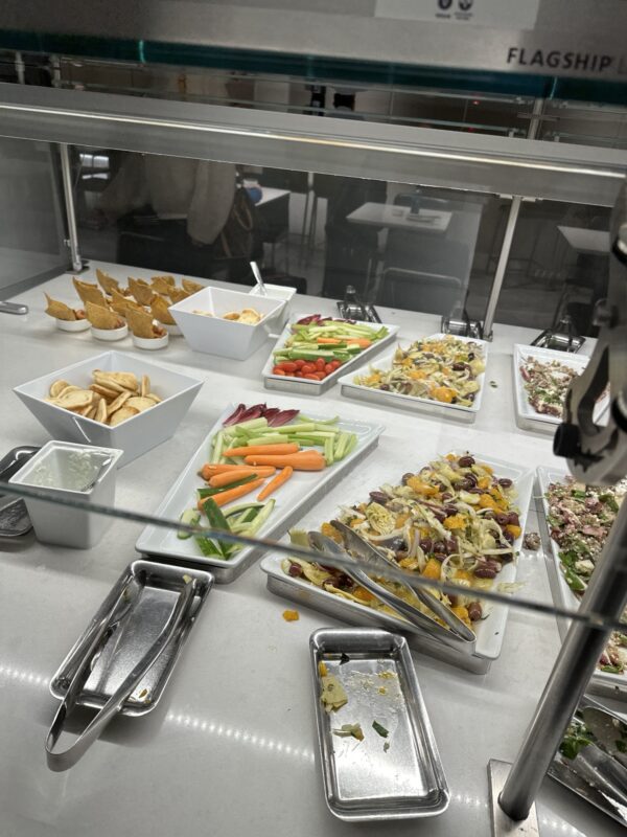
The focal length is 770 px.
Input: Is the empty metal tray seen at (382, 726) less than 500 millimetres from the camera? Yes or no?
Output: no
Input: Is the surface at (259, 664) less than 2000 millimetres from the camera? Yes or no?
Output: yes
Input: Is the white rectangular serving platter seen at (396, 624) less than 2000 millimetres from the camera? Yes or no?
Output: yes
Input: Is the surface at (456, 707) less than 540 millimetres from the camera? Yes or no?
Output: no
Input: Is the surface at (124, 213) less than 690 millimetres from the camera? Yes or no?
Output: no
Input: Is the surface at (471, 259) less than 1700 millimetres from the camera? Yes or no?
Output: yes
